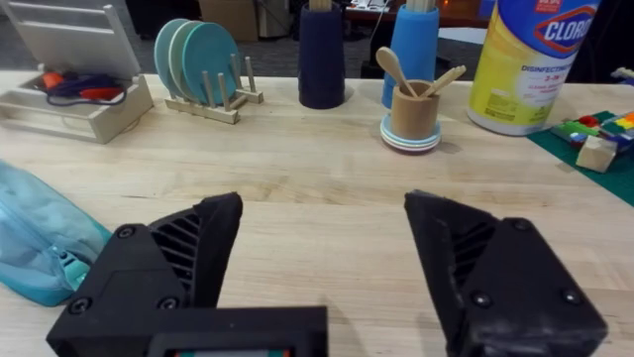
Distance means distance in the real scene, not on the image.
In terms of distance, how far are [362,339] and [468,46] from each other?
335.6 cm

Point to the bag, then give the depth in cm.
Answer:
(40, 243), 27.8 cm

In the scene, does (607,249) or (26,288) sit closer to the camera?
(26,288)

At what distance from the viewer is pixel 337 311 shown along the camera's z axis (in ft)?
0.998

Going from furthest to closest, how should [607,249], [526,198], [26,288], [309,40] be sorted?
1. [309,40]
2. [526,198]
3. [607,249]
4. [26,288]

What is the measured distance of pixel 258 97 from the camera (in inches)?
22.25

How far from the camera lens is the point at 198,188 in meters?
0.421

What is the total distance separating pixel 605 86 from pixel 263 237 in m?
0.629

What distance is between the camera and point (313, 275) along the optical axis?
33.2 centimetres

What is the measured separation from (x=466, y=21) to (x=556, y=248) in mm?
1094

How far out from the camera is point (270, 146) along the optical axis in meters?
0.485

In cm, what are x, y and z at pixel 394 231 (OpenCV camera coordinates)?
(7.5, 6.0, 37.1)

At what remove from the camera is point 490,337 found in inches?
3.78

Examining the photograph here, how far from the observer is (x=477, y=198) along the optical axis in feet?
1.331

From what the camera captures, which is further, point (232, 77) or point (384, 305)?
point (232, 77)

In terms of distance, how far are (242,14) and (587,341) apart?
128.51 inches

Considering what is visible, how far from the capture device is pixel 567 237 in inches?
14.27

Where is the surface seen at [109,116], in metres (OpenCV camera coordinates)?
(-0.286, -0.077, 0.488)
